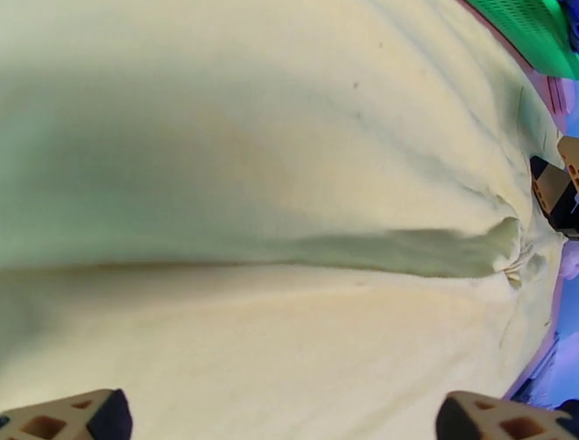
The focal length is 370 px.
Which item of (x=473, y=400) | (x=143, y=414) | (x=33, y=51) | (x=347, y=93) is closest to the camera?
(x=473, y=400)

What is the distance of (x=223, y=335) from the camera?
0.145 meters

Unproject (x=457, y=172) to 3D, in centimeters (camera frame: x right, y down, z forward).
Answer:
(11.5, -3.4, 23.3)

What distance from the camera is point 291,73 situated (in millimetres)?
161

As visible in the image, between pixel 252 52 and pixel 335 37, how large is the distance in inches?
2.06

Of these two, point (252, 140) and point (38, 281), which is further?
point (252, 140)

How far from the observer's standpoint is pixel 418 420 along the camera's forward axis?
0.227m

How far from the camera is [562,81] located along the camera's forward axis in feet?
1.406

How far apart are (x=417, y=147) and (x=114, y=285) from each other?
179mm

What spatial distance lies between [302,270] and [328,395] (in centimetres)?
7.2

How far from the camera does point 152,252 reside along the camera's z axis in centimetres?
12.9

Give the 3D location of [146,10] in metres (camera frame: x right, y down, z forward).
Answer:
(-0.058, -0.087, 0.123)

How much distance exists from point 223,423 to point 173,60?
6.16 inches

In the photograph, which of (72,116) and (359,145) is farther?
(359,145)

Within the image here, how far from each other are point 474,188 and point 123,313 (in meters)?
0.240

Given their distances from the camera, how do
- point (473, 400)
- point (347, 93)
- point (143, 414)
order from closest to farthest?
point (473, 400), point (143, 414), point (347, 93)

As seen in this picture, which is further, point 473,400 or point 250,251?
point 250,251

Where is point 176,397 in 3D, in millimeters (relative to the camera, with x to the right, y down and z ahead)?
(-47, 72, 133)

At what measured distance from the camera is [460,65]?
0.243m

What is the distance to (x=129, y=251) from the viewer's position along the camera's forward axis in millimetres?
124

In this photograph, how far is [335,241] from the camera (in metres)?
0.176

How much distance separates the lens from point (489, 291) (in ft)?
0.879

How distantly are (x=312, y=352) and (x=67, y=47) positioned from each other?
0.567 feet
